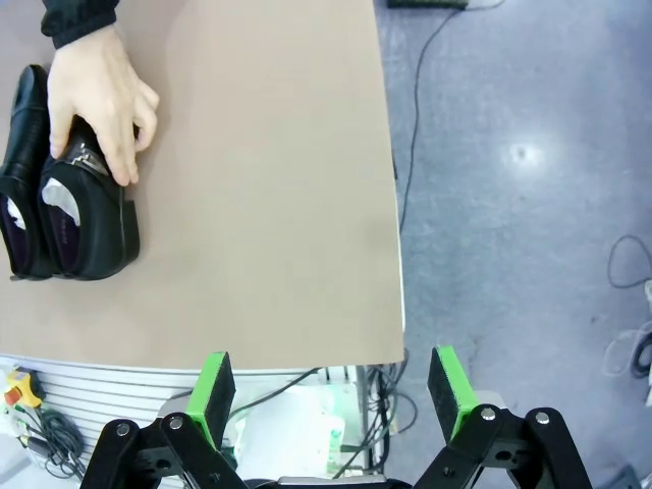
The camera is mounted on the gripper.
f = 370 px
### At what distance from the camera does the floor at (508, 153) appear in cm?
115.4 centimeters

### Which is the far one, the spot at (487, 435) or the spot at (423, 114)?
the spot at (423, 114)

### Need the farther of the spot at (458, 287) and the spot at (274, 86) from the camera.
the spot at (458, 287)

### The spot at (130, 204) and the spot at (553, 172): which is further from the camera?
the spot at (553, 172)

